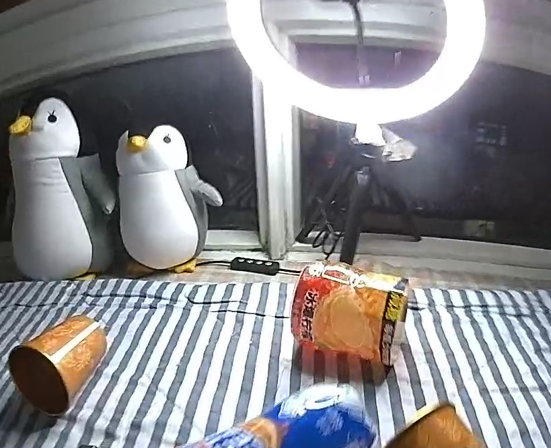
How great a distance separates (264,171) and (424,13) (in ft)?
1.05

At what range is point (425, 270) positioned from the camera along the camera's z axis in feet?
1.81

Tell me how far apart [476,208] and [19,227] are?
719 millimetres

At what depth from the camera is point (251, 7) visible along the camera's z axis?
417mm

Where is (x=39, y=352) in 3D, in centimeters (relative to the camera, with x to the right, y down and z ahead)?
(-20.1, 9.7, 29.7)

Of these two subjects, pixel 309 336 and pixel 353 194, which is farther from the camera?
pixel 353 194

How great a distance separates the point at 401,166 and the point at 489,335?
297 millimetres

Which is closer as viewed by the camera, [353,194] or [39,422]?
[39,422]

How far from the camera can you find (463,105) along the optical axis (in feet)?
1.85

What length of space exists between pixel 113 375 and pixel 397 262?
1.341ft

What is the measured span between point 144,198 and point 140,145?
7.4 cm

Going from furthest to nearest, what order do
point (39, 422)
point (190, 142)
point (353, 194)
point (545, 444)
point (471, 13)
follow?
point (190, 142)
point (353, 194)
point (471, 13)
point (39, 422)
point (545, 444)

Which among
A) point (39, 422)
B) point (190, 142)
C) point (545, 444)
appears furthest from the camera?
point (190, 142)

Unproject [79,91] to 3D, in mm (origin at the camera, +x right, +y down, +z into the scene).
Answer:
(-320, -241, 620)

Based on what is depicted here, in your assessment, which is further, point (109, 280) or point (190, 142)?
point (190, 142)

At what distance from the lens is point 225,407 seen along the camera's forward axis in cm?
32.5

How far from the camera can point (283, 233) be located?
62.8 cm

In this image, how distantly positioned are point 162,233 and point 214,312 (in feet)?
0.51

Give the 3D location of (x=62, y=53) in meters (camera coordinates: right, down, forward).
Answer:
(-0.318, -0.285, 0.547)

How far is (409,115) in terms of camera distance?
441 millimetres

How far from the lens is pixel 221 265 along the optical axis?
2.020 ft

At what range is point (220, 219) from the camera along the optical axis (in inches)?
26.86

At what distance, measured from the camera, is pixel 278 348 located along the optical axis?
40.2 centimetres
